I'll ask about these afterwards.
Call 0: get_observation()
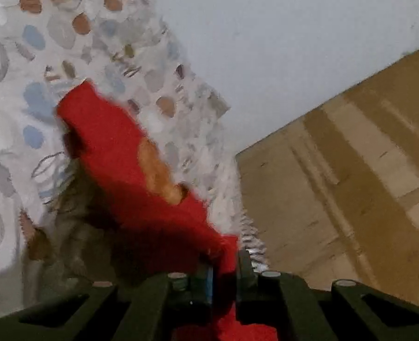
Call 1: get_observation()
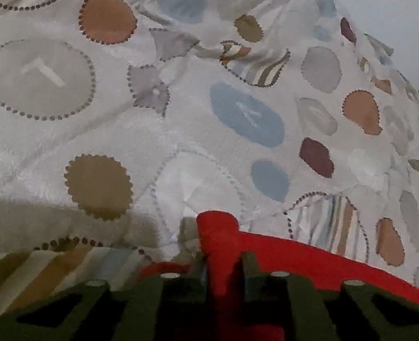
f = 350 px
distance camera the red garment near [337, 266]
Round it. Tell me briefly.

0.2 metres from the camera.

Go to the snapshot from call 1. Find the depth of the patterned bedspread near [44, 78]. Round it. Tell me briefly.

0.2 metres, roughly.

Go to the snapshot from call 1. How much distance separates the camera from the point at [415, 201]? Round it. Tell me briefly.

That's 0.3 metres.

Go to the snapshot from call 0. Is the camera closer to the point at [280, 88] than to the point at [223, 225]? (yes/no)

No.

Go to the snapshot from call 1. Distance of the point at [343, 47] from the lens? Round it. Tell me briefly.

That's 0.4 metres.

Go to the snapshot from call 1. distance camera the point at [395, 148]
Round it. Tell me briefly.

The camera is 0.4 metres from the point at [395, 148].

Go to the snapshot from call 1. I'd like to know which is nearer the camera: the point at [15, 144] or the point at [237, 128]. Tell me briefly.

The point at [15, 144] is the nearer one.

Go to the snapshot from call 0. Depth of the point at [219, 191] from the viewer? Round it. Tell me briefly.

1.0 metres or so.

